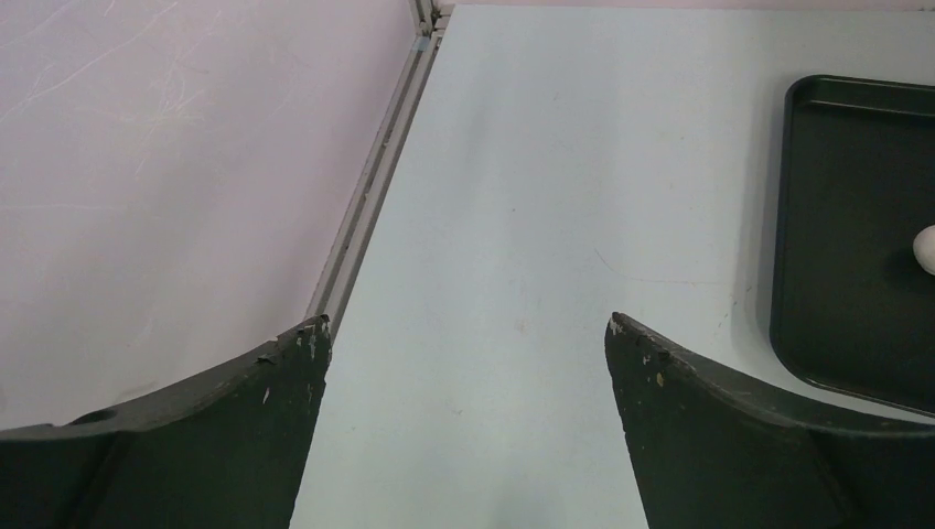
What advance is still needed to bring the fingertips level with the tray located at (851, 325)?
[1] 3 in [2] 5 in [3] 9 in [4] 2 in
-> 2
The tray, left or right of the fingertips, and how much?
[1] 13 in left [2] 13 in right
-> 2
